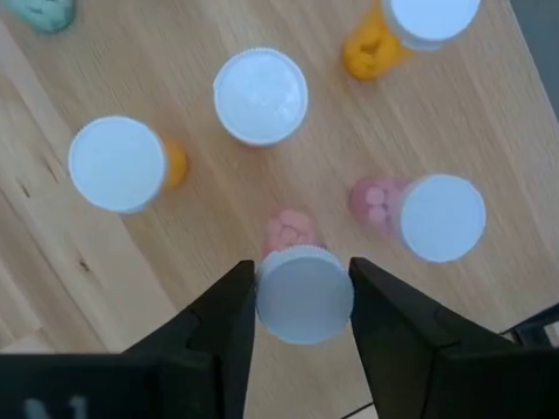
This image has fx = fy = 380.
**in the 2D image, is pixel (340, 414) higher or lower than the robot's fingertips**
lower

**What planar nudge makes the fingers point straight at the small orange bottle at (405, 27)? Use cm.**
right by 2.8, then up by 6.7

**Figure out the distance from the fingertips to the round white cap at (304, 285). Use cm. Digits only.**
1.1

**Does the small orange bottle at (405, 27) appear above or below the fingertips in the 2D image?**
above

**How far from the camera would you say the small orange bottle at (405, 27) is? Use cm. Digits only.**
10.4

